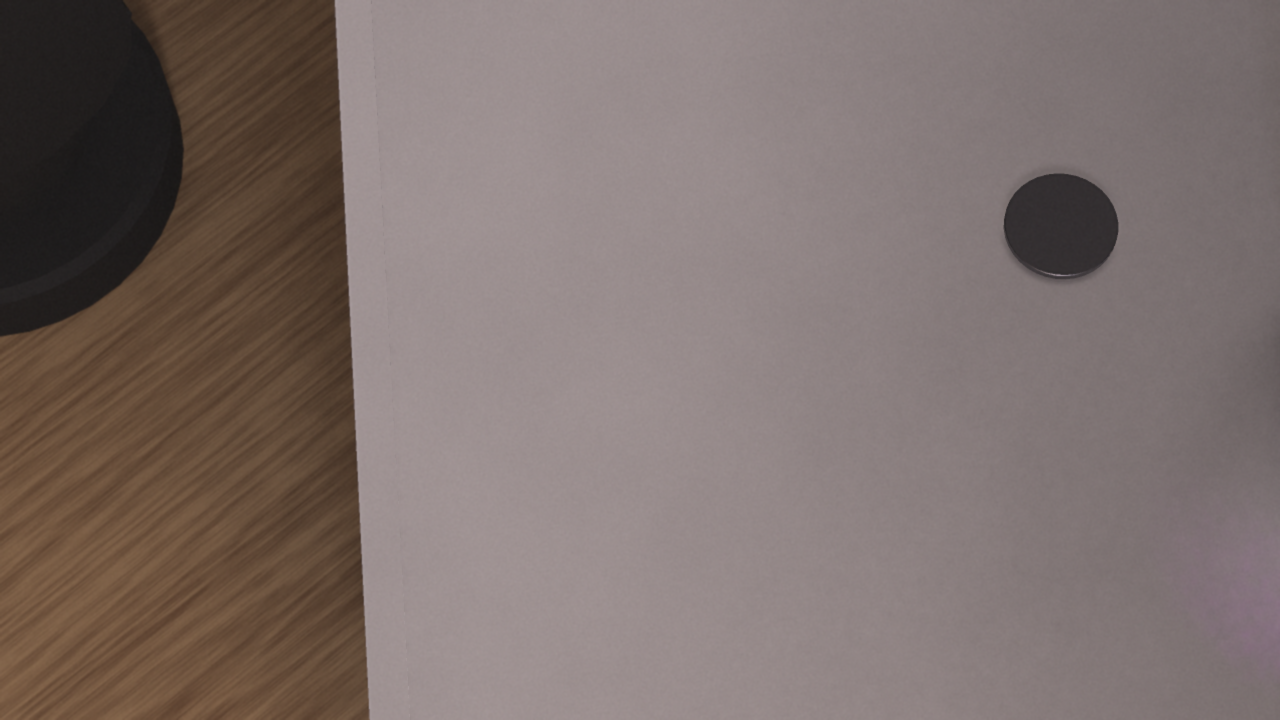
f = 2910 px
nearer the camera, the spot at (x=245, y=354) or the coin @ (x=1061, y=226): The coin @ (x=1061, y=226)
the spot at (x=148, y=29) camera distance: 1.12 metres
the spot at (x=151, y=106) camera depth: 1.07 metres
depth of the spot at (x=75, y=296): 1.06 metres
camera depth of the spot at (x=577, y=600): 0.61 metres
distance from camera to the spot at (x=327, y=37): 1.12 metres
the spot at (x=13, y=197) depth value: 1.04 metres
